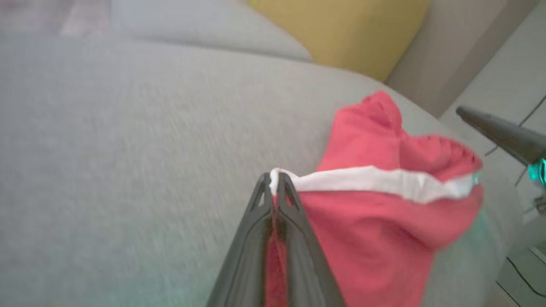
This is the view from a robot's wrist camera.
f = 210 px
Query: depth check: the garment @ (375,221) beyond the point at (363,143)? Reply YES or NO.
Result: NO
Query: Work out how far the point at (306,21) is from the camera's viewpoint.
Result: Around 74.3 cm.
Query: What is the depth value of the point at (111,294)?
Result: It's 8.8 cm away.
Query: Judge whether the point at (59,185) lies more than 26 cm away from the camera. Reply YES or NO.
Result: NO
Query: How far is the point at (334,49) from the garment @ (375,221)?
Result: Close to 69.4 cm.
